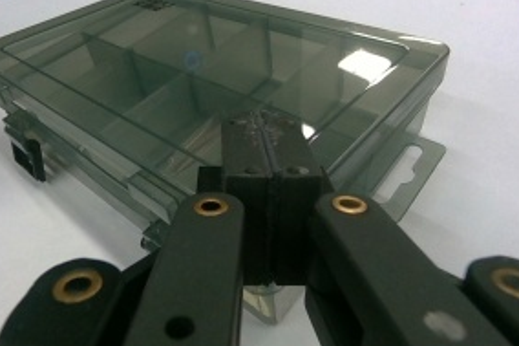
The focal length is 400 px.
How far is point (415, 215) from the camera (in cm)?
16.7
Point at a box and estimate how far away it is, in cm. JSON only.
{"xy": [116, 83], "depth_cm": 22.0}
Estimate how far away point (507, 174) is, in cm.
17.4
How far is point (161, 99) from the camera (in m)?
0.187
